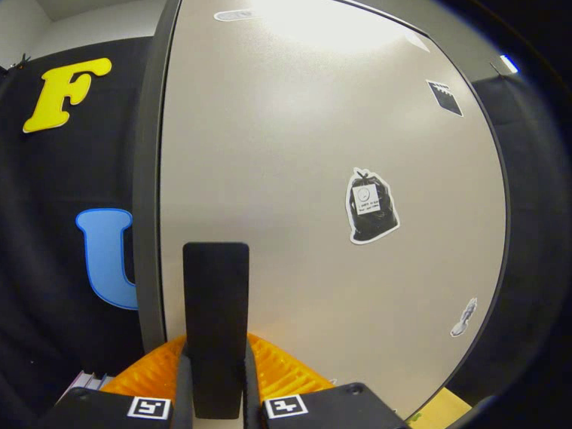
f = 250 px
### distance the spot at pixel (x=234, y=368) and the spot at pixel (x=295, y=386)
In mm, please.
Looks like 36 mm.

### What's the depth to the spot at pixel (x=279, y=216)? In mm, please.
Roughly 148 mm from the viewpoint.

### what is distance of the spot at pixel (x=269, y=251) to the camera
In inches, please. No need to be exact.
It's roughly 6 in from the lens.

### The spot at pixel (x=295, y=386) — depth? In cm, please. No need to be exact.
Roughly 8 cm from the viewpoint.

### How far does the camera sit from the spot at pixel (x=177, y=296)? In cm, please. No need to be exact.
13 cm, roughly.

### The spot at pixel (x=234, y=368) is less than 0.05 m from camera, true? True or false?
False

